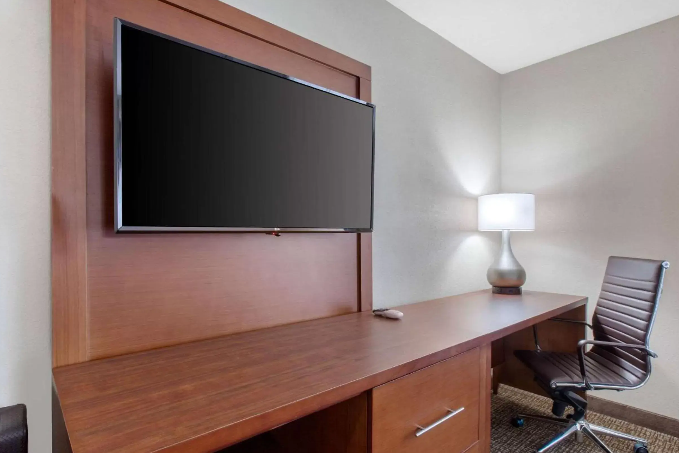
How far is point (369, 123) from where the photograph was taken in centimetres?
177

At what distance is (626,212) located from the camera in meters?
2.37

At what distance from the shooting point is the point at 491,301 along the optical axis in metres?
2.22

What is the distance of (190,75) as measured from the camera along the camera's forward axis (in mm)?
1230

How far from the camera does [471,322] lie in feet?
5.39

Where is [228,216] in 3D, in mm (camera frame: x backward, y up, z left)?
(-1330, 37, 386)

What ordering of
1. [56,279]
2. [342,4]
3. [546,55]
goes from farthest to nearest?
[546,55] → [342,4] → [56,279]

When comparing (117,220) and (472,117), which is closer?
(117,220)

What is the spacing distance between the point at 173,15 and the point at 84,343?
109cm

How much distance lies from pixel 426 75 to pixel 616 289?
66.6 inches

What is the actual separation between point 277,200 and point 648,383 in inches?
101

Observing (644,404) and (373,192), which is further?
(644,404)

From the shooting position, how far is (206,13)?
1.35 metres

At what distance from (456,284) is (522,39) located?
1.74m

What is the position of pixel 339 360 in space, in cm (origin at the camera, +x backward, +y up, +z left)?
(-113, -40, 0)

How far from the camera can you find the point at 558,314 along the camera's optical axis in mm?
1982

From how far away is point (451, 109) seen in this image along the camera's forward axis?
251cm

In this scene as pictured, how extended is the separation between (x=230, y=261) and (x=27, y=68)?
81 centimetres

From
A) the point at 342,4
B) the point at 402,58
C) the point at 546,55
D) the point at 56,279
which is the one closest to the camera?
the point at 56,279

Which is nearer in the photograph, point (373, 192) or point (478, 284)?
point (373, 192)

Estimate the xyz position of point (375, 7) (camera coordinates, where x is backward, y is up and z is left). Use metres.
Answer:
(-2.00, 1.19, -0.20)

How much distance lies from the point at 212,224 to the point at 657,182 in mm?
2626

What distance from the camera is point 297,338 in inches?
53.8
